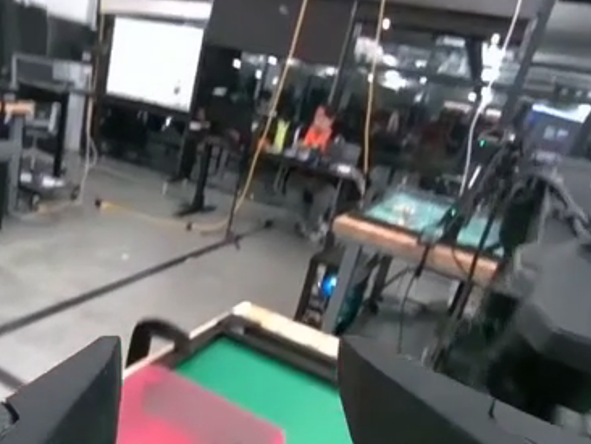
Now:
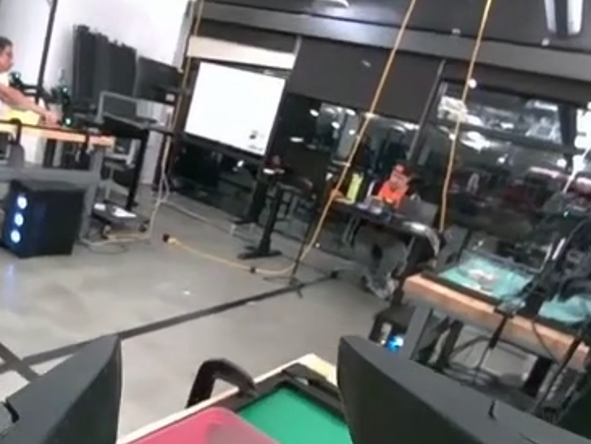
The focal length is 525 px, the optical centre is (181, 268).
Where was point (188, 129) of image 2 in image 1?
[110, 89]
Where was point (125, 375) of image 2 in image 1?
[69, 345]
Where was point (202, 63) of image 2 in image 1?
[117, 18]
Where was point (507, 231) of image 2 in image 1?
[427, 166]
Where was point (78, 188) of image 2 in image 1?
[0, 159]
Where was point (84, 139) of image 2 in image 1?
[0, 108]
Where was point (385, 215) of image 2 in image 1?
[312, 160]
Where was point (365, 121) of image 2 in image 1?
[285, 69]
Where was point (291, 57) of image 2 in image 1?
[207, 6]
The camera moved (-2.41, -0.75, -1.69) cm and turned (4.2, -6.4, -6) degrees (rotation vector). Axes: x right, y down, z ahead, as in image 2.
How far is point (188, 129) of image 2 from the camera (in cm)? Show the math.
Same point in image 1: (110, 89)
Lens distortion: small
Without the rotation = (110, 89) rotated by (-4.2, 6.4, 6) degrees = (186, 129)
Parallax in x = 186 - 188 = -2 px, too small to triangulate
Depth ~ 552.7 cm
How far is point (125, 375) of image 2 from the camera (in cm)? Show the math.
Same point in image 1: (69, 345)
Lens distortion: small
Without the rotation = (69, 345) rotated by (-4.2, 6.4, 6) degrees = (119, 374)
Parallax in x = 119 - 125 = -6 px, too small to triangulate
Depth ~ 227.2 cm
